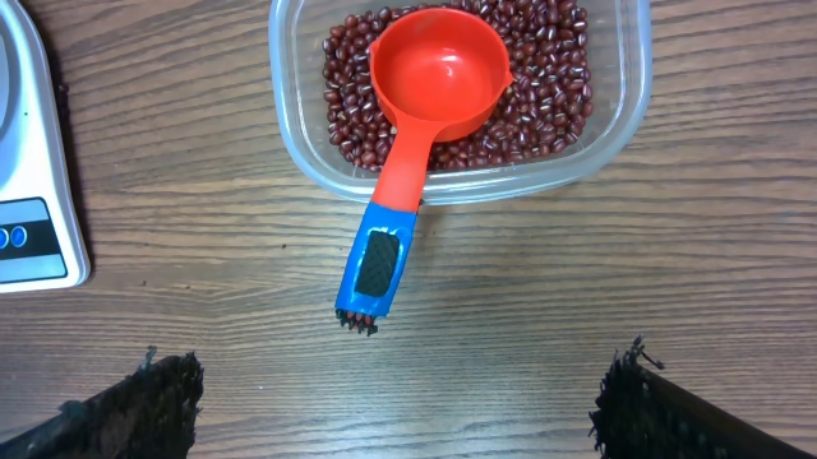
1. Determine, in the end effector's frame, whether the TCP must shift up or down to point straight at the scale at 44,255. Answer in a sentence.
To aim directly at the scale at 44,255, the end effector must shift, in its own frame, down.
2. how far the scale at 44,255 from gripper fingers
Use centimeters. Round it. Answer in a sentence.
The fingertips are 30 cm from the scale at 44,255.
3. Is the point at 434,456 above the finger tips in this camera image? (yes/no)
No.
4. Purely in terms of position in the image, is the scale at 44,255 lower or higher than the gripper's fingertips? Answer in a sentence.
In the image, the scale at 44,255 appears higher than the gripper's fingertips.
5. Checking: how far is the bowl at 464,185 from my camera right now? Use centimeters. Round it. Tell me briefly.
Roughly 18 cm.
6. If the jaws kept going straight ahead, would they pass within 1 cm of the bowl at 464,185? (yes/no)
No
